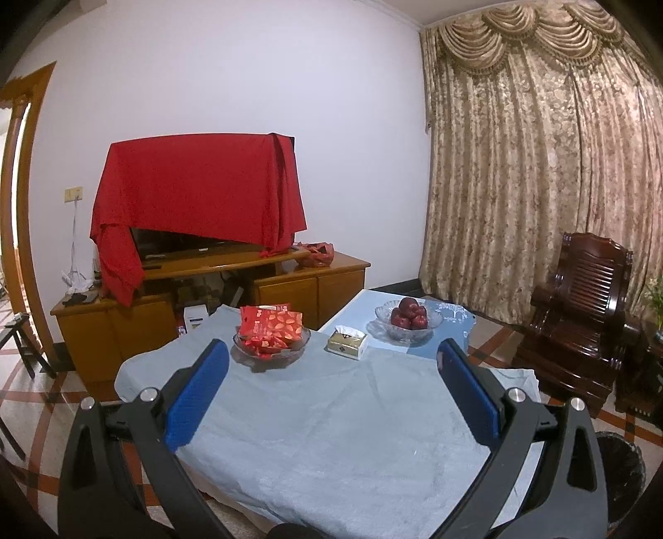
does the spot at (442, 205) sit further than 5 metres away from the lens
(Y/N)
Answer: N
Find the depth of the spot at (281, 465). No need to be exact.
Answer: 0.4 metres
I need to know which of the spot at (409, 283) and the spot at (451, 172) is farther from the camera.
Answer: The spot at (409, 283)
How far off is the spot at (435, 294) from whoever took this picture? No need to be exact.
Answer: 2.8 metres
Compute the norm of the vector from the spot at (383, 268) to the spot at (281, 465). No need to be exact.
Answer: 2.3 metres
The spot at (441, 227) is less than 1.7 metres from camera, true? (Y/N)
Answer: N
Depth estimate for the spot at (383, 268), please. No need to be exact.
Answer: 2.6 metres
